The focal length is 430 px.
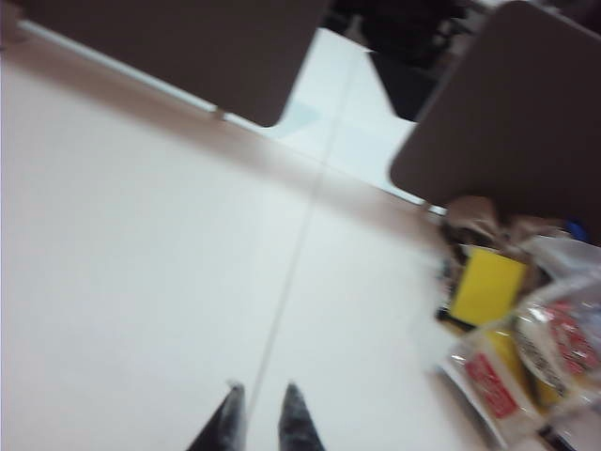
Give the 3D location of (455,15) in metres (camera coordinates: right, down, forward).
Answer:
(0.966, -1.343, 2.765)

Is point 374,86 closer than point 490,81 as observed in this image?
No

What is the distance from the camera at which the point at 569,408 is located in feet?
1.489

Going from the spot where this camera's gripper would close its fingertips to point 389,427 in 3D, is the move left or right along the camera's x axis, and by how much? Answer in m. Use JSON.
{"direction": "right", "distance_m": 0.094}

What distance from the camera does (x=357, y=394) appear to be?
17.85 inches

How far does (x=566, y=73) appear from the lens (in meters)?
0.563

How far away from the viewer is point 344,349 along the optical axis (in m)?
0.488

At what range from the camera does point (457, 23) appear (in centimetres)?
288.0

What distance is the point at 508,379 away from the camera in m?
0.456

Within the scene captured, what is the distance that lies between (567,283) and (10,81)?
0.785 m

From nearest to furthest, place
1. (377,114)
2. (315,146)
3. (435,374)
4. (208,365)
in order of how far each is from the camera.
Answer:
1. (208,365)
2. (435,374)
3. (315,146)
4. (377,114)

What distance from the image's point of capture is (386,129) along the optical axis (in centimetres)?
96.0

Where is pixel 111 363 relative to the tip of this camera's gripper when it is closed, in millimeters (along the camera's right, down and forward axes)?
(-164, 86, 285)

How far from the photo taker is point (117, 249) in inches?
18.42

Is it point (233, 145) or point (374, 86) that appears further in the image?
point (374, 86)

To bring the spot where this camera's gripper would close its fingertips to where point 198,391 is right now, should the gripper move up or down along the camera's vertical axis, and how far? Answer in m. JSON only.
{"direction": "down", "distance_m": 0.116}

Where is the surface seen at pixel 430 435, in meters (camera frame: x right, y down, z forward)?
(0.131, 0.222, 0.451)

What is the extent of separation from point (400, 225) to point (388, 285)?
153 mm

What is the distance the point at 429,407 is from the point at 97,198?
0.451m

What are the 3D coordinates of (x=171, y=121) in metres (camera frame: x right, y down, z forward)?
(-0.212, -0.161, 0.674)

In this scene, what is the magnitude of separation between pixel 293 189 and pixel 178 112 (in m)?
0.230

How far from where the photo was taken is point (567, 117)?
1.959ft

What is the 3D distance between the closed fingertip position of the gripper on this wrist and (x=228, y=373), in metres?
0.344

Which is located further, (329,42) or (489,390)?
(329,42)

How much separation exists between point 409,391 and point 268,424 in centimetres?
17.4

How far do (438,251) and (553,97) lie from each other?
0.275m

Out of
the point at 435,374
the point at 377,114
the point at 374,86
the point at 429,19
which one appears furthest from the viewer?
the point at 429,19
